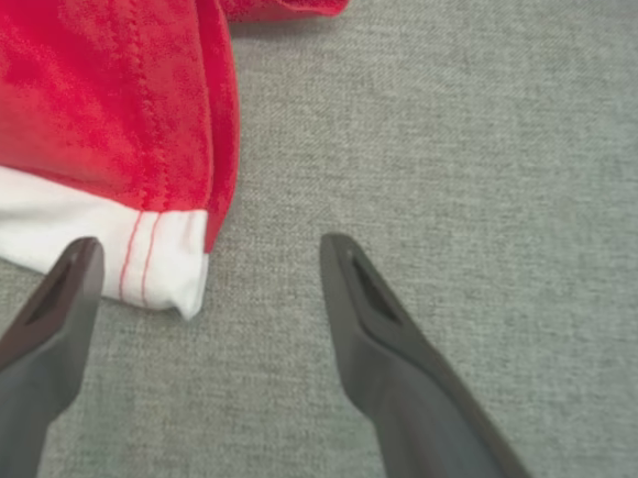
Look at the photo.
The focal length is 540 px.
the depth at the spot at pixel (128, 324) (centimetres)? Number only.
11.7
Let me know the depth of the spot at pixel (63, 373). In centimetres, please. Number only.
7.6
Let me know the depth of the spot at pixel (101, 434). In centimetres, please. Number only.
11.2
What distance is there between the spot at pixel (371, 253) and the spot at pixel (8, 121) (centimetres)? Number only.
8.7
What's the range from the camera to the spot at pixel (371, 253) (centimetres)? Number only.
13.4
What's the camera's distance to the spot at pixel (91, 68) (centimetres)? Number only.
10.1
What is the depth value of the spot at pixel (274, 426) (centimetres)? Number only.
12.0
